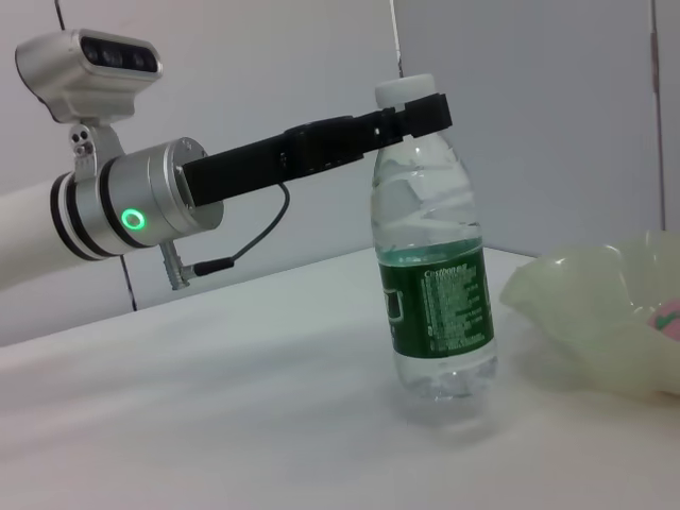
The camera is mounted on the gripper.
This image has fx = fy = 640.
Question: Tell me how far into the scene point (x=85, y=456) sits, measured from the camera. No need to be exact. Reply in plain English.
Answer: The depth at point (x=85, y=456) is 43cm.

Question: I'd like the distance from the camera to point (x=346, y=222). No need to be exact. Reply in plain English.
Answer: The distance between the camera and point (x=346, y=222) comes out to 89cm.

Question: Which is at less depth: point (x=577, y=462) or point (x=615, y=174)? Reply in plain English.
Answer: Between point (x=577, y=462) and point (x=615, y=174), the one more in the foreground is point (x=577, y=462).

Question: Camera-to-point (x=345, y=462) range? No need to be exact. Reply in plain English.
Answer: Point (x=345, y=462) appears at a camera distance of 37cm.

